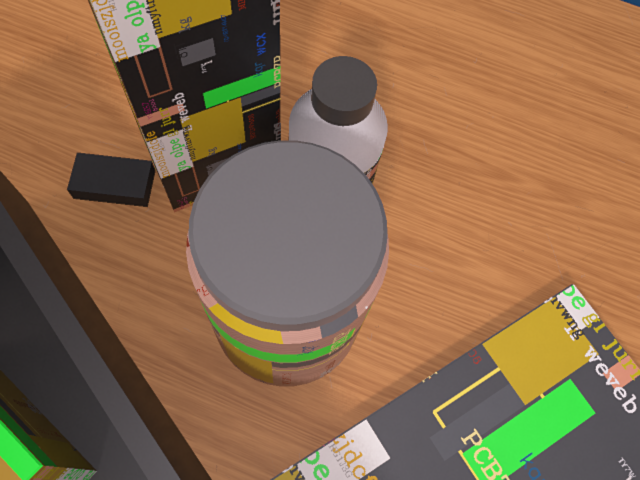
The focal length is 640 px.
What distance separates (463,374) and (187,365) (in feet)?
0.504

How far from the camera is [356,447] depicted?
33.5 cm

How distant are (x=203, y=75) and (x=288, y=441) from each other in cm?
19.7

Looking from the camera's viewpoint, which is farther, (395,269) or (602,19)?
(602,19)

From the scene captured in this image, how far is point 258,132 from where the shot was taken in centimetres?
35.2

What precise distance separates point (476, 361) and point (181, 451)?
0.544ft

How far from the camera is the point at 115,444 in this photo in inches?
13.41

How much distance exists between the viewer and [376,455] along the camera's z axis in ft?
1.098

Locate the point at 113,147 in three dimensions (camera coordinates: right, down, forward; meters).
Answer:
(-0.131, -0.059, 0.408)

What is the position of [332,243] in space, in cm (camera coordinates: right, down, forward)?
(0.5, 0.1, 24.5)

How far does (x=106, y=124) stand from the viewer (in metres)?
0.413

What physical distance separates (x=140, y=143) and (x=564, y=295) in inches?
10.87

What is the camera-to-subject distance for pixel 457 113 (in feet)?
1.413

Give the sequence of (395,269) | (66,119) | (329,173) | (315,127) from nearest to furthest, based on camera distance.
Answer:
(329,173) < (315,127) < (395,269) < (66,119)

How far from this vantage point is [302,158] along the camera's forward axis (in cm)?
25.7

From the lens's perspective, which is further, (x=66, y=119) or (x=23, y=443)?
(x=66, y=119)

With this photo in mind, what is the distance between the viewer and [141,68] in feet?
0.868

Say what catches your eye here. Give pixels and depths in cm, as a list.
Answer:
- block (111, 179): 38.5 cm
